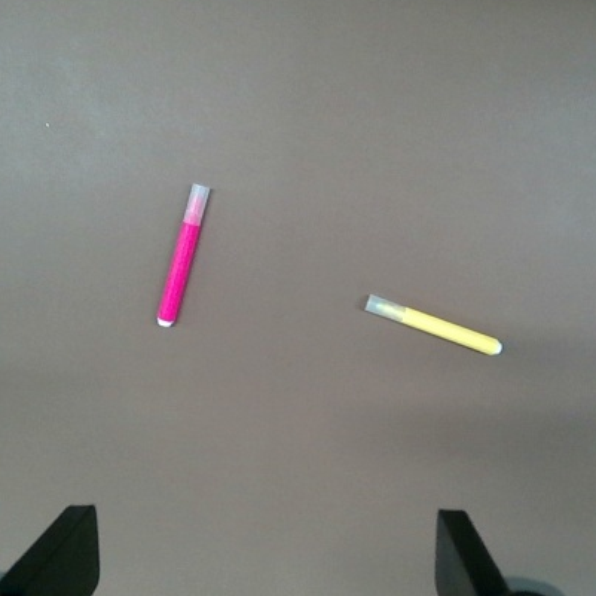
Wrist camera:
Q: How far is the pink pen located at 186,240 from me, looking through this camera? [inches]
A: ~20.3 in.
Q: How much should the hand move up or down, in its own frame, to line up with the pink pen located at 186,240? [inches]
A: Up 3.3 in.
Q: For alignment with the yellow pen located at 378,306, how much vertical motion in the tool frame does the gripper need? [inches]
A: Up 0.9 in.
Q: Is the gripper to the left of the yellow pen located at 378,306 in the image?
A: Yes.
